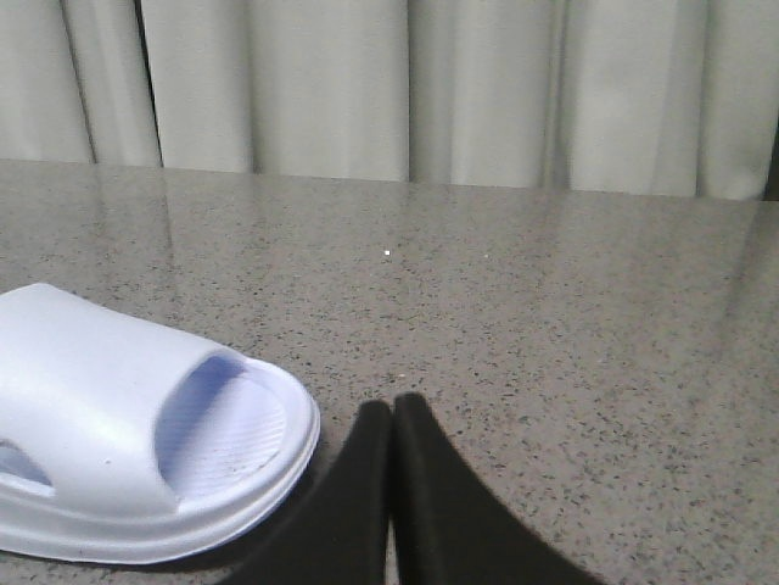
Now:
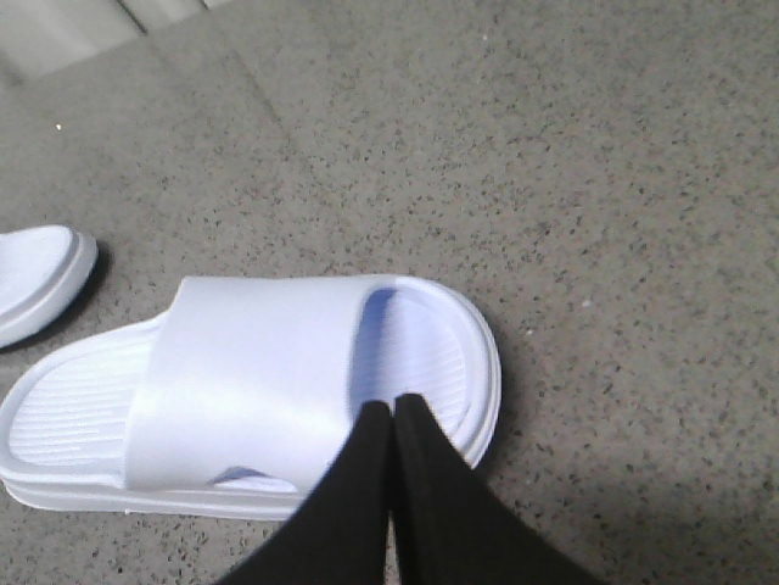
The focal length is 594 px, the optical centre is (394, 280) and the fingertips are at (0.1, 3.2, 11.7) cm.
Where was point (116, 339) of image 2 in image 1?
out of view
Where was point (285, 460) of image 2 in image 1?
[64, 447]
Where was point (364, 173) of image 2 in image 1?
[248, 302]
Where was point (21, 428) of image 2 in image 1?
out of view
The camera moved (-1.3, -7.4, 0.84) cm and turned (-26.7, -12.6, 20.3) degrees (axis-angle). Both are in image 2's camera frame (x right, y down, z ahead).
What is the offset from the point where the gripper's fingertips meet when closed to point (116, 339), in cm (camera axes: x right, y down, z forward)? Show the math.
Match in image 1: out of view, so can't triangulate
Depth ≈ 27.6 cm
Right of the camera = (x - centre x) × depth / focal length = (116 - 394) × 27.6 / 594 = -12.9 cm
Down from the camera = (y - centre y) × depth / focal length = (339 - 280) × 27.6 / 594 = 2.7 cm
Offset = (right, down, depth) - fingertips = (-12.9, 2.7, 27.6) - (0.1, 3.2, 11.7) = (-13.0, -0.5, 15.9) cm
If I closed now, would that point be between the fingertips? no
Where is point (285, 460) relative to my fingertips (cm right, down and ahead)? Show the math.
Match in image 1: (64, 447)
Lens distortion: small
Without the rotation = (64, 447) rotated by (26.7, 12.6, -20.3) degrees = (251, 237)
Parallax in y = 237 - 460 = -223 px
Pixels from centre = 237 - 280 = -43 px
Depth = (focal length × move down - pixels from centre × move ahead) / parallax = (594 × (-7.4) - (-43) × 0.84) / (-223) = (-4395.6 - (-36.12)) / (-223) = -4359.48 / (-223) = 19.5 cm
Right of the camera = (x - centre x) × depth / focal length = (285 - 394) × 19.5 / 594 = -3.6 cm
Down from the camera = (y - centre y) × depth / focal length = (460 - 280) × 19.5 / 594 = 5.9 cm
Offset = (right, down, depth) - fingertips = (-3.6, 5.9, 19.5) - (0.1, 3.2, 11.7) = (-3.7, 2.7, 7.8) cm
If I closed now, would that point be between the fingertips? no
